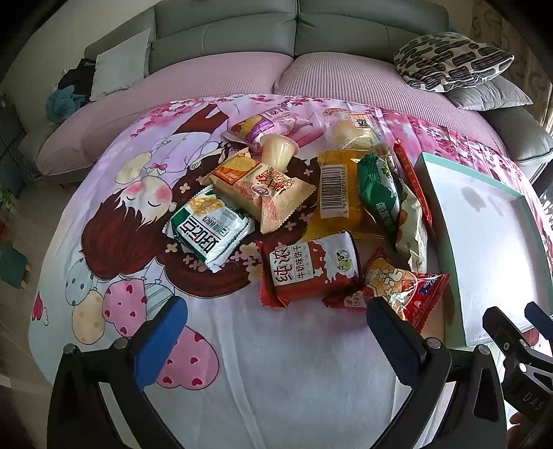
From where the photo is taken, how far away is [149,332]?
7.0cm

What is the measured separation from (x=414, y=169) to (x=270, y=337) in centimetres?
26.0

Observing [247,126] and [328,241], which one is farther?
[247,126]

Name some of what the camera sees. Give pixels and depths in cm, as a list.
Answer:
- orange-and-cream pillow pack (266, 190): 18.3 cm
- cartoon-print pink cloth (114, 221): 20.8 cm
- bright red crinkly snack bag (408, 290): 11.7 cm

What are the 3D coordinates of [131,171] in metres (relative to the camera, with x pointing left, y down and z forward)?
(0.209, -0.096, 0.246)

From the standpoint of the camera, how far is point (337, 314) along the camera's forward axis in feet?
0.521

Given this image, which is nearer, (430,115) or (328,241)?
(328,241)

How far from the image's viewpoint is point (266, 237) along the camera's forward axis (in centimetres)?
19.7

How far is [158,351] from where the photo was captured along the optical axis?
0.229 ft

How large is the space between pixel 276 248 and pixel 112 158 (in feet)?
1.114

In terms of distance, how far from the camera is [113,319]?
15.4 centimetres

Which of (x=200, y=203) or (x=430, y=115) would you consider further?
(x=430, y=115)

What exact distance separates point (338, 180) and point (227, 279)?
12.9 cm

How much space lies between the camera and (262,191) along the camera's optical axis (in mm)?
183

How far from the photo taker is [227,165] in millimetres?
207

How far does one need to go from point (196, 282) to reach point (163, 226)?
3.09 inches

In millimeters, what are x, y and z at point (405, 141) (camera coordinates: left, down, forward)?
(-206, -153, 267)

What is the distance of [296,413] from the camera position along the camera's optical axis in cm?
11.9
